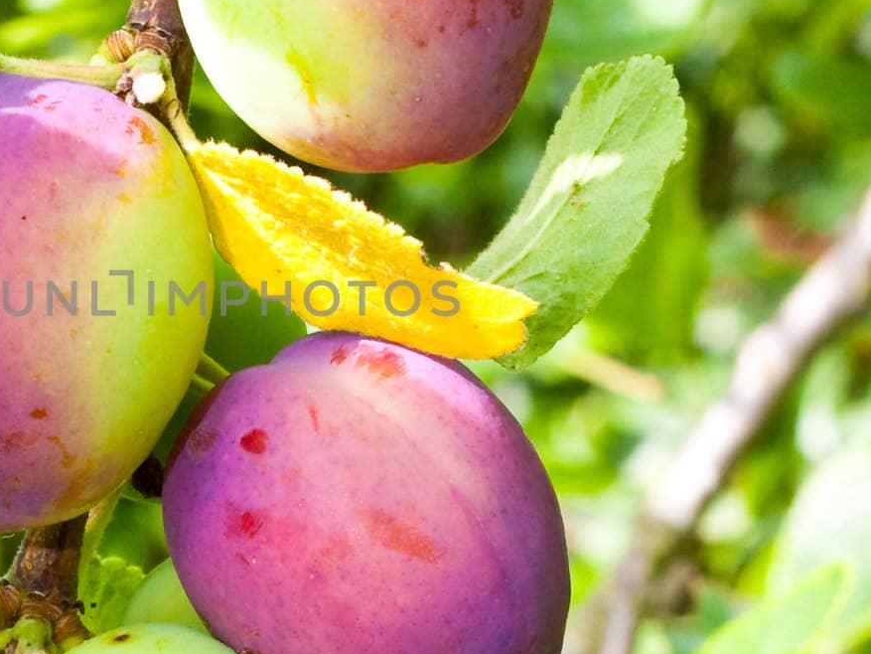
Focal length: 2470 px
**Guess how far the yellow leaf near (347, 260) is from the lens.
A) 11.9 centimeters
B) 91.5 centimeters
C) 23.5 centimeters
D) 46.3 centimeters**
C

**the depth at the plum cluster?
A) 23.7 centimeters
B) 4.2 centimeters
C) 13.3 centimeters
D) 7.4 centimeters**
A

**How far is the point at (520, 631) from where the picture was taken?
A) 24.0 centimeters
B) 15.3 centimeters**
A

